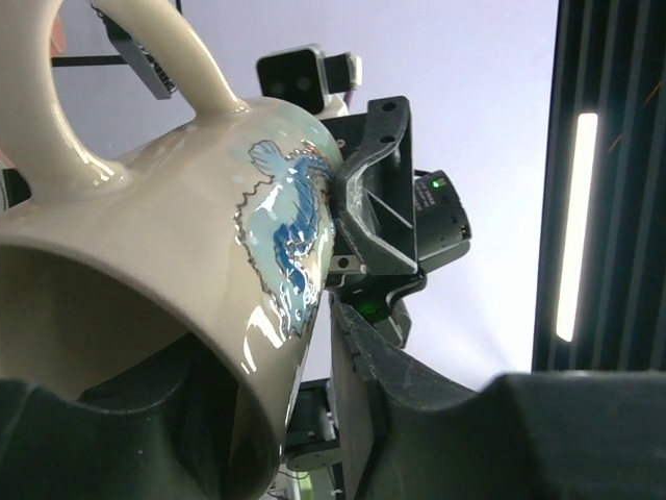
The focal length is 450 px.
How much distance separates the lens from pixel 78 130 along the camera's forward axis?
69.0 cm

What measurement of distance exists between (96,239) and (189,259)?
0.059ft

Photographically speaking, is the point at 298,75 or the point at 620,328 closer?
the point at 298,75

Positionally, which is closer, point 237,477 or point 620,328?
point 237,477

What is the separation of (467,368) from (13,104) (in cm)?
101.9

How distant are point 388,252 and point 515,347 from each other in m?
0.92

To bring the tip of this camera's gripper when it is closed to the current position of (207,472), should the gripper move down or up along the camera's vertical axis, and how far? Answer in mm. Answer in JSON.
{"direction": "down", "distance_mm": 20}

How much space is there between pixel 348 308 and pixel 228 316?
4.8cm

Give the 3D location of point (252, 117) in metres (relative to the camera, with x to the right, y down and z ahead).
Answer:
(-0.026, -0.043, 0.144)

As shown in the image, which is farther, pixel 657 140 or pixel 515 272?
pixel 657 140

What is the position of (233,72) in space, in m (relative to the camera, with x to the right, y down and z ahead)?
(-0.164, -0.291, 0.726)

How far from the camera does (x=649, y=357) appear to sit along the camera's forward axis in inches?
90.14

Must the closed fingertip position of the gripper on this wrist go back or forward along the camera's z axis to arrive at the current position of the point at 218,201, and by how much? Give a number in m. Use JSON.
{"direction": "back", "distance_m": 0.043}

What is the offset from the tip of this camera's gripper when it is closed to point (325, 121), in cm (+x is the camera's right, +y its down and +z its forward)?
(1.1, -9.5, 11.8)

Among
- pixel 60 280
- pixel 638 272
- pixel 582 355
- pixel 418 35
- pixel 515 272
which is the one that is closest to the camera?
pixel 60 280

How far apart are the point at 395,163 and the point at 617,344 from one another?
265.4 centimetres

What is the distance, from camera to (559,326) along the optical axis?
269.1 centimetres

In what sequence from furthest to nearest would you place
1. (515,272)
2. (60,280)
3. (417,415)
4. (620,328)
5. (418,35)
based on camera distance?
(620,328) → (515,272) → (418,35) → (60,280) → (417,415)

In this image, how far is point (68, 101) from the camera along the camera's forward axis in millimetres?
676

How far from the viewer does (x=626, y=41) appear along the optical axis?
6.974 feet

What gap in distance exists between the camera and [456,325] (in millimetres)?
958

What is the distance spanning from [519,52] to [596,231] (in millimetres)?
1818

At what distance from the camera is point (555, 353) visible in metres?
2.77

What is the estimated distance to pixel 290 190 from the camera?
133mm

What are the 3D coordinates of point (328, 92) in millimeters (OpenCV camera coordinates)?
(-4, -102, 292)

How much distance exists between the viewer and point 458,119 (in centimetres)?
84.1

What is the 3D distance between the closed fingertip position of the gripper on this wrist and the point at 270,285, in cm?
4.4
